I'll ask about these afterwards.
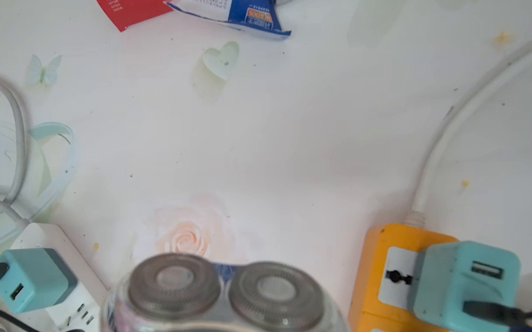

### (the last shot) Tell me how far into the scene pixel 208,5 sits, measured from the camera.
24.5cm

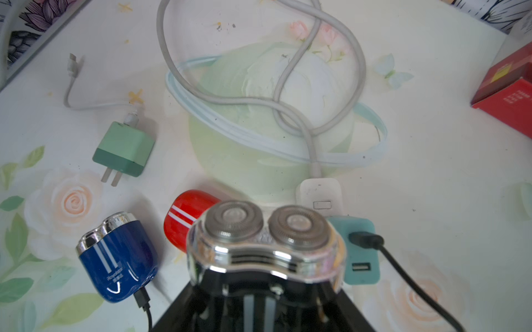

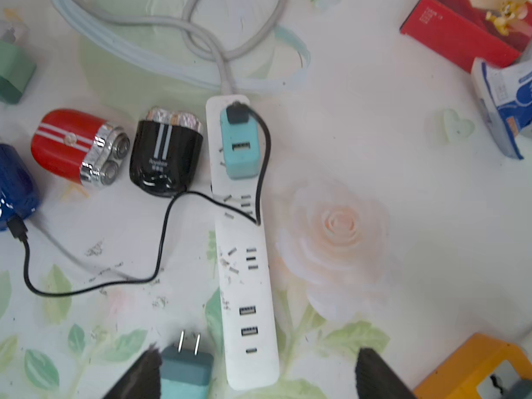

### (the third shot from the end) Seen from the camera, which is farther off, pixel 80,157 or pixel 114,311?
Pixel 80,157

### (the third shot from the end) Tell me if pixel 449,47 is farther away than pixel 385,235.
Yep

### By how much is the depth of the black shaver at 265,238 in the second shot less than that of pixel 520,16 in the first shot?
20.3cm

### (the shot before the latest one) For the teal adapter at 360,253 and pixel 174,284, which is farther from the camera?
Pixel 174,284

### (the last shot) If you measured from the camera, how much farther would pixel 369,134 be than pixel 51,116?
5.2cm

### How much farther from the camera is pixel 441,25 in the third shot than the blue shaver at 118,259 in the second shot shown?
12.2cm

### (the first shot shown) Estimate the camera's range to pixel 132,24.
29.5cm

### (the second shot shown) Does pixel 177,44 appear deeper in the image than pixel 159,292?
Yep

